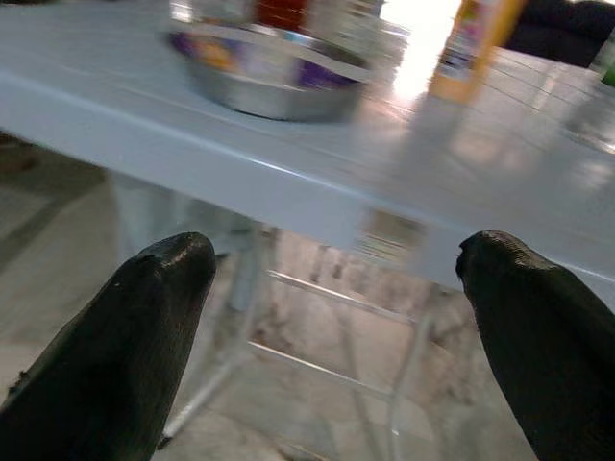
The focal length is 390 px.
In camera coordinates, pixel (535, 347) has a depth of 0.070 m.
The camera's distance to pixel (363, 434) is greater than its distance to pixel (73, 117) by 0.605 m.
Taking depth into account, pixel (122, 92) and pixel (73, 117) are 0.033 m apart.
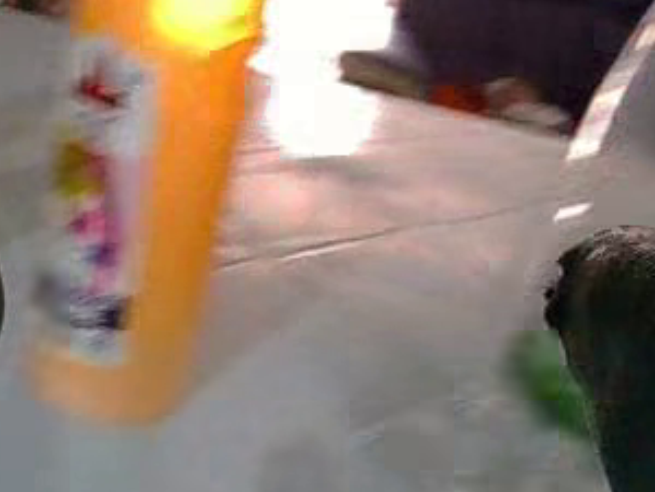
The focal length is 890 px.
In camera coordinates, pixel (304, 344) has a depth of 0.330 m.
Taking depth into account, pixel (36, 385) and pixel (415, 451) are 0.121 m apart.
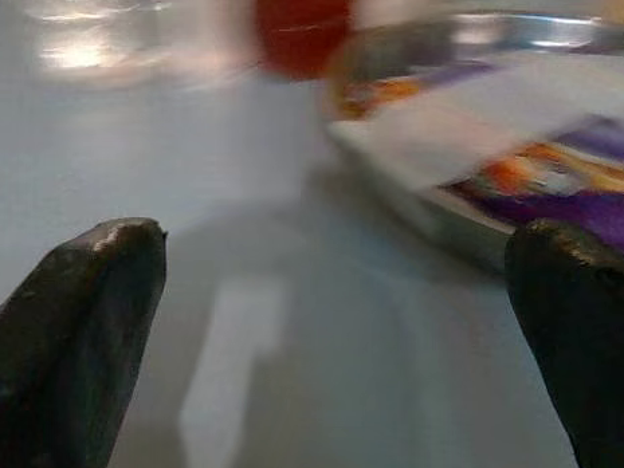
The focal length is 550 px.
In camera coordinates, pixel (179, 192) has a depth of 0.231 m.
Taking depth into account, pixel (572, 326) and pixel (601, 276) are 0.009 m apart.
